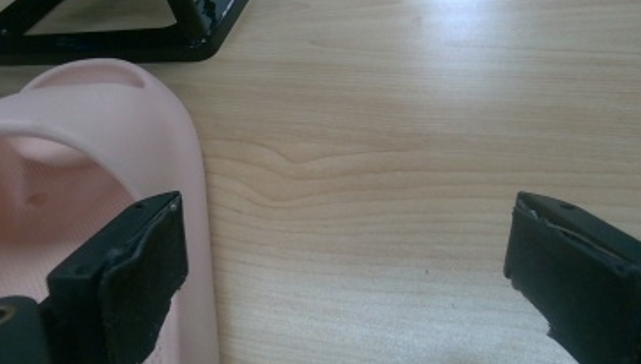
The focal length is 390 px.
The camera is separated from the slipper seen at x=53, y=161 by 19.8 cm.
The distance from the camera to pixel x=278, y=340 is 15.0 cm.
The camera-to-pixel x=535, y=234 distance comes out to 8.2 cm.
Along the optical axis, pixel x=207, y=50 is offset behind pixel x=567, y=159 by 9.8 cm.
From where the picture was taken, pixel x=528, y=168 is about 17.9 cm away.
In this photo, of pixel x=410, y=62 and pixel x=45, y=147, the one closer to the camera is pixel x=45, y=147.
